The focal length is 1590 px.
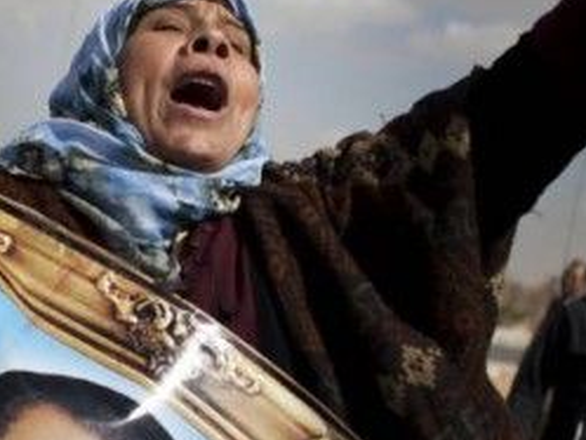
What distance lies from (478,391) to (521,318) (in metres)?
48.2

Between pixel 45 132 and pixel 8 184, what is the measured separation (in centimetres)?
11

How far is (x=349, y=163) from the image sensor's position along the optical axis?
2.05 metres

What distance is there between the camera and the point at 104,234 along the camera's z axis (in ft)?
6.48

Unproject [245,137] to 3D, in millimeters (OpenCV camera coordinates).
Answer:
(-63, -110, 2137)

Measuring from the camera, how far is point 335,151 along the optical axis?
2104 mm

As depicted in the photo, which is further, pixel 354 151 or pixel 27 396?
pixel 354 151

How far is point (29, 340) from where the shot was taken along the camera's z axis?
5.81 ft

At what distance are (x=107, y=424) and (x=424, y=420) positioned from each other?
14.2 inches

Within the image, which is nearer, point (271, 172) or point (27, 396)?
point (27, 396)

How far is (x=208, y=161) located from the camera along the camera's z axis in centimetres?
207

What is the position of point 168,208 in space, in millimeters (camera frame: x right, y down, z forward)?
(-155, -15, 1972)

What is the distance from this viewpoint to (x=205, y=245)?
78.7 inches

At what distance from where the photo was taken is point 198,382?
1.78 metres

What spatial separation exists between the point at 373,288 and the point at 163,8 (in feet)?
1.88

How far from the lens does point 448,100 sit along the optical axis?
2.00 metres

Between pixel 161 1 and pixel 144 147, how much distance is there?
0.27 metres

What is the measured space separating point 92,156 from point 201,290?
0.78ft

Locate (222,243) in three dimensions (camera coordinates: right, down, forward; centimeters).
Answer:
(-9, 3, 201)

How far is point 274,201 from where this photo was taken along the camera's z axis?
2.02 metres
